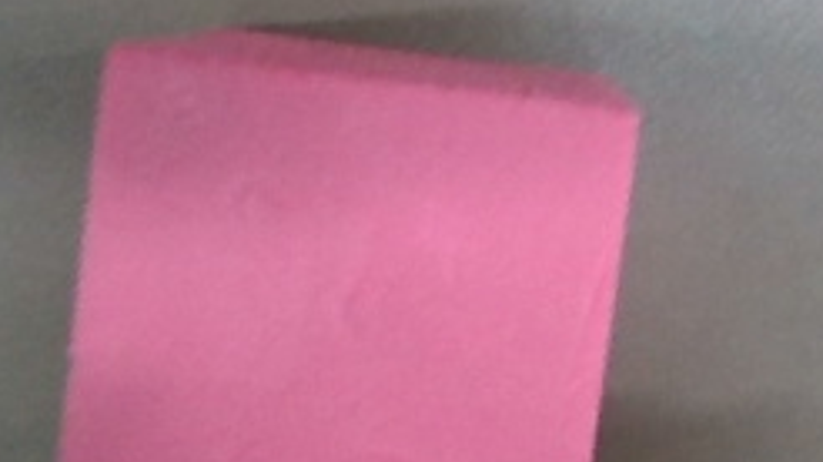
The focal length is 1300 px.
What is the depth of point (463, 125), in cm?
14.4
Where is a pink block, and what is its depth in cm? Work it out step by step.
Location: (349, 266)
Opposite edges: (77, 282), (605, 348)
Apparent span = √((605 - 77)² + (348 - 282)²) = 532 px
Actual span ≈ 6.0 cm
Distance = focal length × actual span / apparent span = 1300 × 6.0 / 532 = 14.7 cm
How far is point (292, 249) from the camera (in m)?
0.146
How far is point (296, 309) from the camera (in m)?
0.146
